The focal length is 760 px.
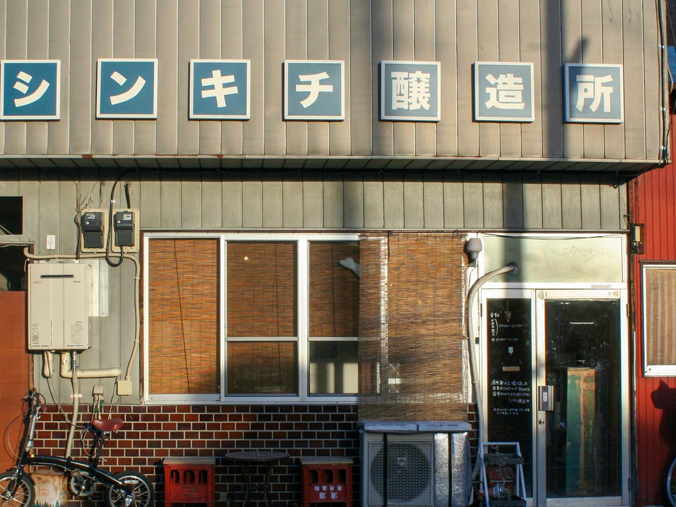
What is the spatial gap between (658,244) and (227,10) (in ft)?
16.8

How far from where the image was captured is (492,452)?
8016 mm

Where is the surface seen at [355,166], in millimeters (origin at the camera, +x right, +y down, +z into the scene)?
(172, -879, 7853)

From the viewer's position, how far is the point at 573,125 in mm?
7844

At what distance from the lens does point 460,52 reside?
7744 mm

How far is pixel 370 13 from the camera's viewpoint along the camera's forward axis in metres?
7.71

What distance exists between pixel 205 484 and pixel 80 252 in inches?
105

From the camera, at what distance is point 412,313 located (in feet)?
26.1

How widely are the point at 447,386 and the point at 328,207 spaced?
2216mm

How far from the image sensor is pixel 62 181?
7762 mm

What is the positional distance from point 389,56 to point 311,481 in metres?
4.25

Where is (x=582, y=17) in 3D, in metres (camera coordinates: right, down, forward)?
(2.44, -2.36, 8.00)

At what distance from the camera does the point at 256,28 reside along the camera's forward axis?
297 inches

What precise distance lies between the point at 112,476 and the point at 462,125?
4868 millimetres

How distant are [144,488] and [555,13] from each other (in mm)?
6268

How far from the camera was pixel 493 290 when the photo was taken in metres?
8.16

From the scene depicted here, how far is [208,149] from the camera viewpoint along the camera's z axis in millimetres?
7376

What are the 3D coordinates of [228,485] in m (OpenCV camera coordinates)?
(-1.11, 2.36, 7.61)
